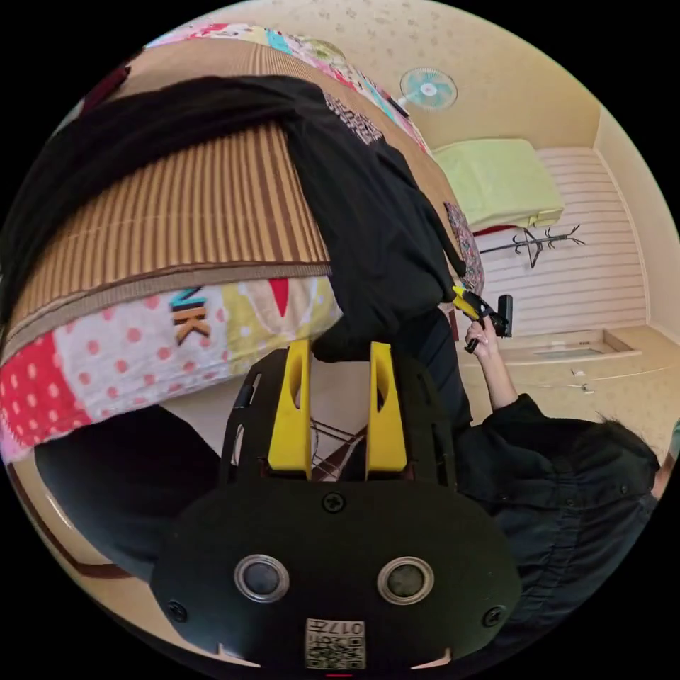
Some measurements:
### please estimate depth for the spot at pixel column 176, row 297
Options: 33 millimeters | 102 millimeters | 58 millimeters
102 millimeters

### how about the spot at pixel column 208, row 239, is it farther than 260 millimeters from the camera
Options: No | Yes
No

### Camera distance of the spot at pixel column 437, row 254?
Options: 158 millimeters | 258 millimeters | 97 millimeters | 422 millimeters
422 millimeters

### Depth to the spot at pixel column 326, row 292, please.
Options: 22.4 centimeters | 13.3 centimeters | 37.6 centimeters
22.4 centimeters

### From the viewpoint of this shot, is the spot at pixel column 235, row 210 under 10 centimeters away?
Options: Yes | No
No

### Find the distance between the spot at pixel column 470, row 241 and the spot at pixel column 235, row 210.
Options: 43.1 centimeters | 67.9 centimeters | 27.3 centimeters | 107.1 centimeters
107.1 centimeters

